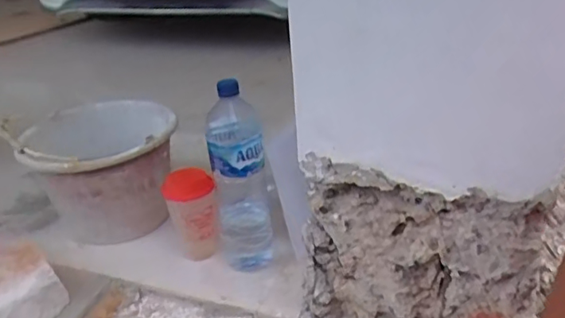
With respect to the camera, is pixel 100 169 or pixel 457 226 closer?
pixel 457 226

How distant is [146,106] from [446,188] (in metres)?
0.641

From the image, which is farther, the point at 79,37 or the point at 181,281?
the point at 79,37

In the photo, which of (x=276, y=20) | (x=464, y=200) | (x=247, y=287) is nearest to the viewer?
(x=464, y=200)

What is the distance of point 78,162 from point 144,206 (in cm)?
17.4

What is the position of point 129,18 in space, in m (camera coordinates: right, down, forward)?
(-0.761, -0.698, 2.700)

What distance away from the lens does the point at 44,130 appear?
0.991 m

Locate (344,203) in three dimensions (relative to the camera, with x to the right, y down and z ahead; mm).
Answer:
(77, 56, 676)

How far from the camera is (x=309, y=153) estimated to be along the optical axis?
0.648m

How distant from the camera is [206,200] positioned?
857mm

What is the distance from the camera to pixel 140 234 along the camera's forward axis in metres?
0.997

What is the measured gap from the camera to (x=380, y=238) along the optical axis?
681mm

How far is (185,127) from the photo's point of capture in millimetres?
1459

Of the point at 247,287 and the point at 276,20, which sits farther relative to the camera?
the point at 276,20

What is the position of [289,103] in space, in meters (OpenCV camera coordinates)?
(0.019, -0.156, 1.533)

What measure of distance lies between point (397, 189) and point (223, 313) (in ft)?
1.153

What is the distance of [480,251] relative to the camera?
2.072 feet

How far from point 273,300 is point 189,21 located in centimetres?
177.7

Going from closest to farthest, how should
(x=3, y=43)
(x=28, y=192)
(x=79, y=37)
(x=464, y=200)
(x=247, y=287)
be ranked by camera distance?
1. (x=464, y=200)
2. (x=247, y=287)
3. (x=28, y=192)
4. (x=3, y=43)
5. (x=79, y=37)

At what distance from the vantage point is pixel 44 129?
3.248 feet

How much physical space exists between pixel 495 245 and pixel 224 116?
40.3cm

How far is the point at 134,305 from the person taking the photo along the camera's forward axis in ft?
2.770

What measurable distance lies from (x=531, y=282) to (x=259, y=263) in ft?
1.337
